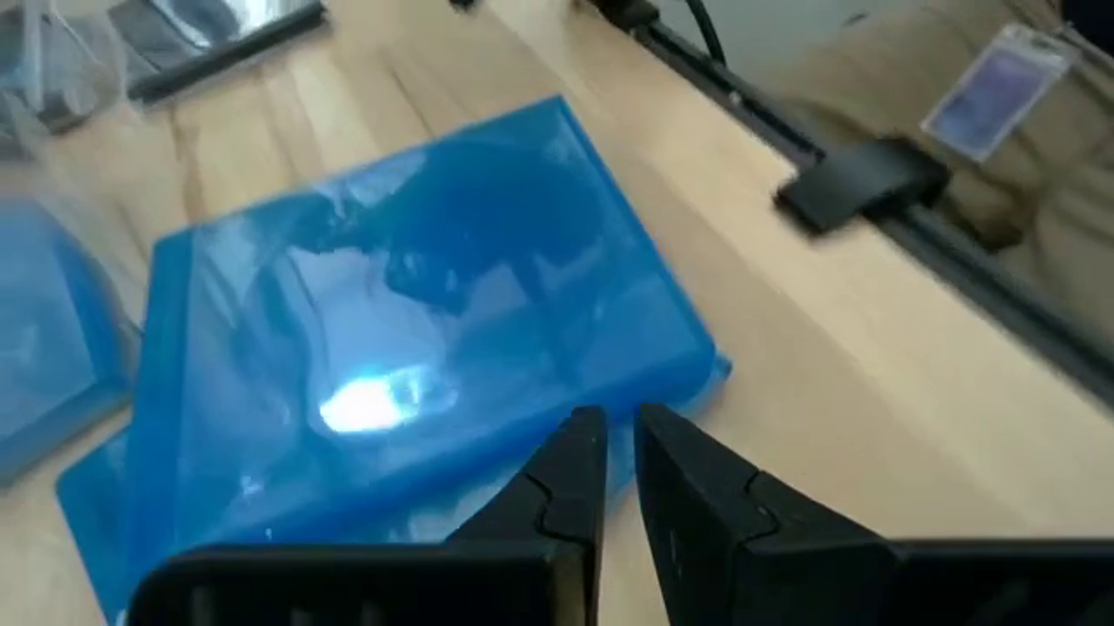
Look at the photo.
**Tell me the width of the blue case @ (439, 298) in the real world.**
Around 174mm

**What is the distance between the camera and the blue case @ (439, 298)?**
Around 184mm

